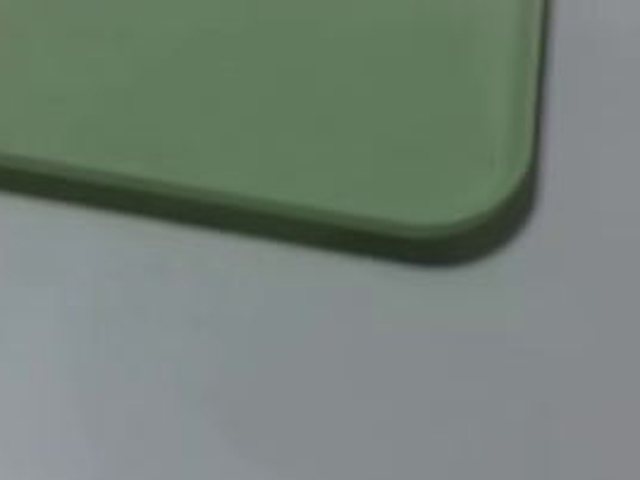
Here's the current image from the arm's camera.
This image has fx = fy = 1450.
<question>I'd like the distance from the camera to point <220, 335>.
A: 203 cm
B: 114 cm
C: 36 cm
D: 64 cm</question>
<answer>C</answer>
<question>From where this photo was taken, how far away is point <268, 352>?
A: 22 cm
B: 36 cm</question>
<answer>B</answer>
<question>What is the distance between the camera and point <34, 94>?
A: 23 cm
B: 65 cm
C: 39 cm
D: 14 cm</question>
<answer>C</answer>
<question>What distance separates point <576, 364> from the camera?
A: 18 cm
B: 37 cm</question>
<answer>B</answer>
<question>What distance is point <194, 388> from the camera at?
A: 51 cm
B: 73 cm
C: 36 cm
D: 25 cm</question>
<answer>C</answer>
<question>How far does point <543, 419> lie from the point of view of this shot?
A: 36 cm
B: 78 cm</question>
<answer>A</answer>
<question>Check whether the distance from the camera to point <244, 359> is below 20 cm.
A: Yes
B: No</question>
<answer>B</answer>
